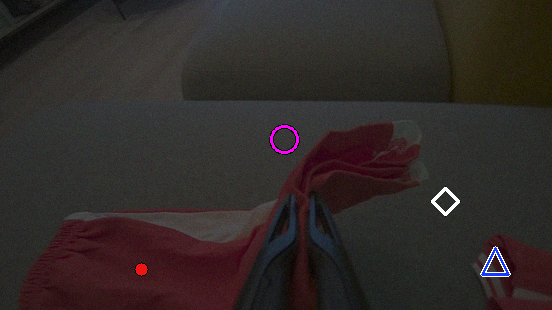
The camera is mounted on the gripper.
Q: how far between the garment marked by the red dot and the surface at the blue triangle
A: Approx. 26.8cm
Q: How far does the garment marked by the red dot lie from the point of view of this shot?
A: Approx. 20.2cm
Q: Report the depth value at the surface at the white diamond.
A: Approx. 23.2cm
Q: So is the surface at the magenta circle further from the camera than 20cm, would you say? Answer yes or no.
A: Yes
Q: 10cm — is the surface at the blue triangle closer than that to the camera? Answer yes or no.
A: No
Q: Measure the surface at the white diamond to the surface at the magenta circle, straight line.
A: Approx. 18.6cm
